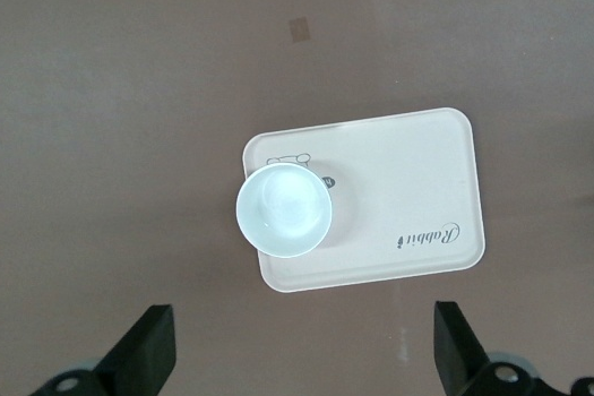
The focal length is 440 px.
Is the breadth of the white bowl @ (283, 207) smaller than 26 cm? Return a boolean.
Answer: true
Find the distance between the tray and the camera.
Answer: 58.5 cm
